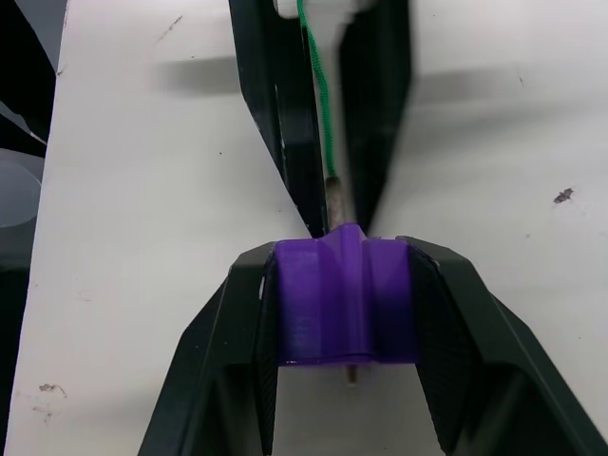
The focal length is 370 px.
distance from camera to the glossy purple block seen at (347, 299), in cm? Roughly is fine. That's 8 centimeters.
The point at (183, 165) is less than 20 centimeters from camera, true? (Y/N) Y.
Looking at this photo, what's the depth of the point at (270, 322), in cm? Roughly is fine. About 7 centimeters from the camera.
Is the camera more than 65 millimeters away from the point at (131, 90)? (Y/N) Y.
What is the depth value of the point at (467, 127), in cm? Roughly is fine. Estimated at 13 centimeters.
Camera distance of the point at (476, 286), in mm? 68 millimeters or so.
